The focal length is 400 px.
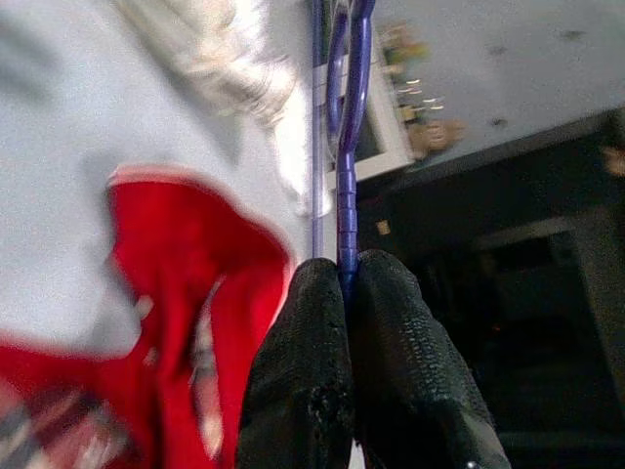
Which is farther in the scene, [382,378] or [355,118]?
[355,118]

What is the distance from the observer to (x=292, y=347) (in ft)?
0.208

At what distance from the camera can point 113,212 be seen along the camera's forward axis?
0.274 m

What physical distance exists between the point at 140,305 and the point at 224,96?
238 millimetres

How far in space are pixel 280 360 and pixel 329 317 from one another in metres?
0.012

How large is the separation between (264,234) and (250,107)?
17.9 centimetres

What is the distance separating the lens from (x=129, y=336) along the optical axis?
0.260m

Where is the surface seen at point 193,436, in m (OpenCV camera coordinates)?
(-0.062, 0.108, 0.210)

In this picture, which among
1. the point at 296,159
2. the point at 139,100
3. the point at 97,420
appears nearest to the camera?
the point at 97,420

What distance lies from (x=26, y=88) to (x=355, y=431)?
281 millimetres

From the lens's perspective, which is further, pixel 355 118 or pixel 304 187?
pixel 304 187

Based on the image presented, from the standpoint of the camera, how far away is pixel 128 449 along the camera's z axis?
18.9cm

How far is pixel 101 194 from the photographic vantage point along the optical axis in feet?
0.898

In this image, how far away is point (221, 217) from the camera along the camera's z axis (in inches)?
12.16

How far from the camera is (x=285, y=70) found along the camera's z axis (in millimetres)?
424

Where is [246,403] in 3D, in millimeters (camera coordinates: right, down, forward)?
(-10, 27, 63)

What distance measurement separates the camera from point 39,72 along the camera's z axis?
0.836 feet

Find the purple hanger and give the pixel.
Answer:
[344, 176]
